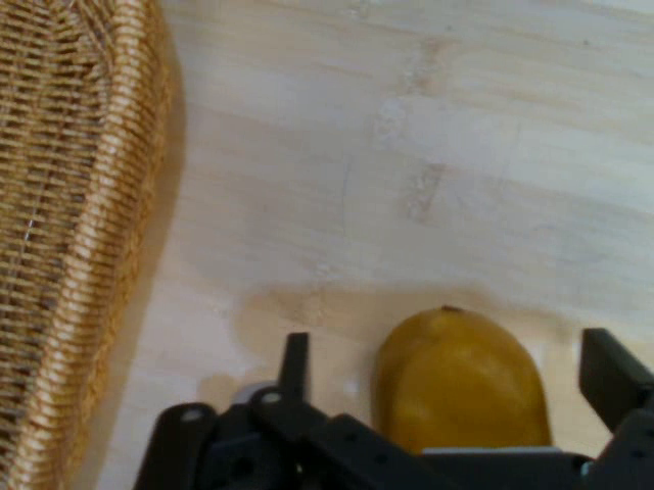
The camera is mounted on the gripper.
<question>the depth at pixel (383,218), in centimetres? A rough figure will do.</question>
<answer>24 cm.</answer>
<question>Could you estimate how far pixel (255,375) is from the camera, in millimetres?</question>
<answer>236 mm.</answer>
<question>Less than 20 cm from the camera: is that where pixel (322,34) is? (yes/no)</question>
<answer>No.</answer>
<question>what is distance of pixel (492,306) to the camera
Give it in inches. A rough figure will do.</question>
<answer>9 in.</answer>
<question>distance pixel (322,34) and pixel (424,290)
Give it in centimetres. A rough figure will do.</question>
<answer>11 cm.</answer>
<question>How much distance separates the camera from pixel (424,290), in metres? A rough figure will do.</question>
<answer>0.23 m.</answer>
